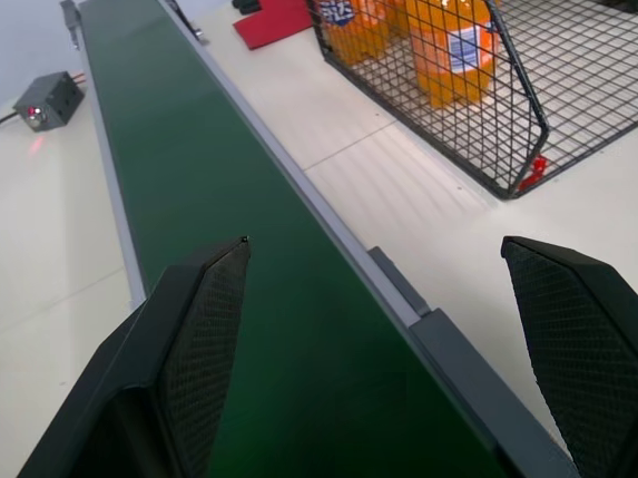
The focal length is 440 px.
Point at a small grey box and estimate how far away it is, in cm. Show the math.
Position in the image: (47, 100)
Edge pixels: (27, 124), (72, 79)
Size in the image = sqrt((72 - 27)^2 + (124 - 79)^2) = 64 px
Real size: about 7.4 cm
Distance = focal length * real size / size in the image = 440 * 7.4 / 64 = 50.9 cm
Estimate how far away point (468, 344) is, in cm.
13.8
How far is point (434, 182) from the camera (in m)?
0.290
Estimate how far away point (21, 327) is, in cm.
31.1
